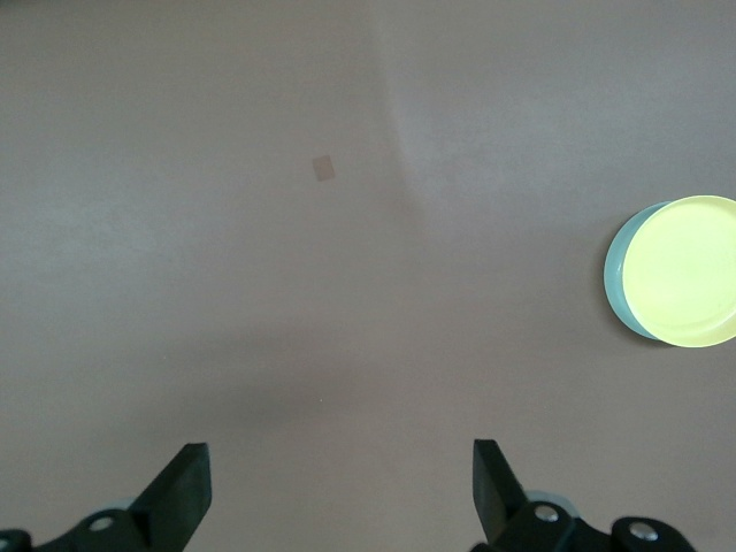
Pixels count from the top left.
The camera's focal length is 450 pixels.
| yellow plate (x, y) | (683,270) |
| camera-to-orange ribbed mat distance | No orange ribbed mat in view. |
